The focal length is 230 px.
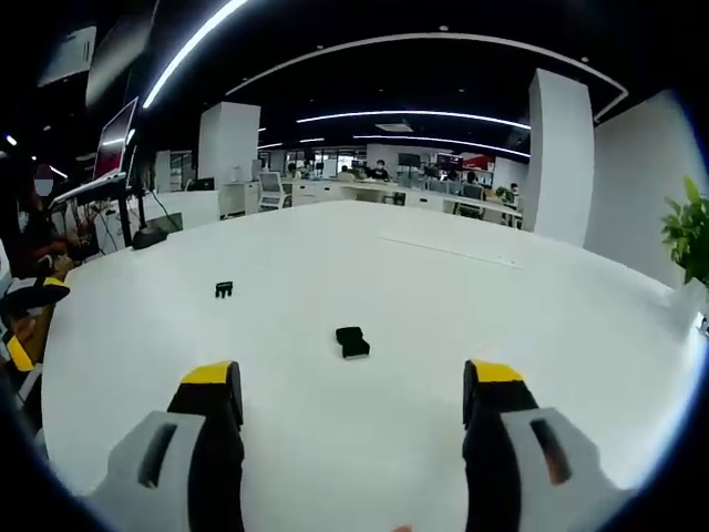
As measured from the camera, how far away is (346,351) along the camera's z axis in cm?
15.9

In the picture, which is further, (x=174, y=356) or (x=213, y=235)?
(x=213, y=235)

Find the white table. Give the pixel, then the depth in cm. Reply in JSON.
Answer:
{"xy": [465, 333], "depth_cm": 18.8}

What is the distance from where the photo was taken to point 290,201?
10.585ft

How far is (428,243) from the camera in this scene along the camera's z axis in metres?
0.454

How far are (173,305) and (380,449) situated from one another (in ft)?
0.777

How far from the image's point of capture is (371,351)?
0.547ft

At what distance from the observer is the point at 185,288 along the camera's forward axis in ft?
0.747

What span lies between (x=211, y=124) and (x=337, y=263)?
5.361 m

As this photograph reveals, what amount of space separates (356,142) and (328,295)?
585.7cm

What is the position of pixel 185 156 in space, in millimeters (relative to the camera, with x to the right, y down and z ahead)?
(-3845, -2475, 3874)

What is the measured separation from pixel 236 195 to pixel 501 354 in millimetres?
4701

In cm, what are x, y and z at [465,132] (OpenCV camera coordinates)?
(255.8, -303.7, 426.9)

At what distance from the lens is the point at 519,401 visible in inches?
2.19

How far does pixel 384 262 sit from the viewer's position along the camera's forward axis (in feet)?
1.129

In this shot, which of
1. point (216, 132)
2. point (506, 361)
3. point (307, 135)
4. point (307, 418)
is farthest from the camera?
point (307, 135)

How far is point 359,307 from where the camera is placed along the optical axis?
0.223 m

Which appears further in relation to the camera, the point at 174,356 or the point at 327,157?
the point at 327,157
